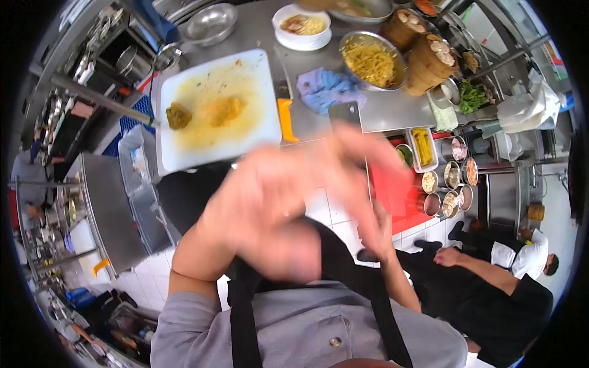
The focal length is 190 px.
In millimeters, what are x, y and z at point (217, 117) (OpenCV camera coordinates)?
(-229, -166, 492)

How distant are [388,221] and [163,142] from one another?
2.192 ft

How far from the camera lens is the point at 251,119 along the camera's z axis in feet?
1.648

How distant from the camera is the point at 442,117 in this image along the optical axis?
553 mm

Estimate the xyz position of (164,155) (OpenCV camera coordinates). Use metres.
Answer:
(-0.423, -0.062, 0.491)

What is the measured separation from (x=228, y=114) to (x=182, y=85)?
22.8cm

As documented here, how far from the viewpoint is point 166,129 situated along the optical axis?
48.9 cm

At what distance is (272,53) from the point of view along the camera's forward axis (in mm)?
537

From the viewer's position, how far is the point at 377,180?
0.864 meters

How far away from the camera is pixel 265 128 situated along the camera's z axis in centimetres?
51.2

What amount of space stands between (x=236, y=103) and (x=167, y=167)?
0.297 m

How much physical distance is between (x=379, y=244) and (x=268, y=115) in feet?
1.434

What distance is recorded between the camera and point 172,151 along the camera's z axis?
0.487m

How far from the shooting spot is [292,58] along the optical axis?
1.787 ft

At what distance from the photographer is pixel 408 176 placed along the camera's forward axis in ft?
2.824

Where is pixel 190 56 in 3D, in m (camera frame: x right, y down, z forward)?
(-0.408, -0.457, 0.530)
